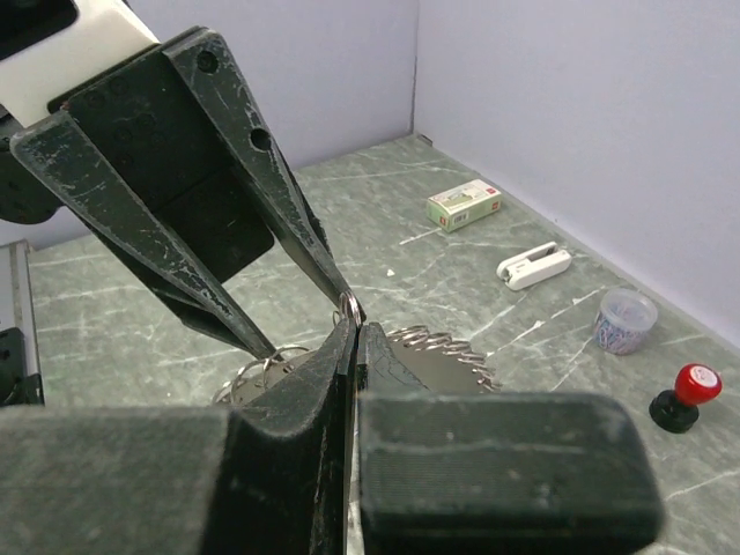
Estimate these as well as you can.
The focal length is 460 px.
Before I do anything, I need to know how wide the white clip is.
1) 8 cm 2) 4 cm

2

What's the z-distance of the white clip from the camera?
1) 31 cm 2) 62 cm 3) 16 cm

2

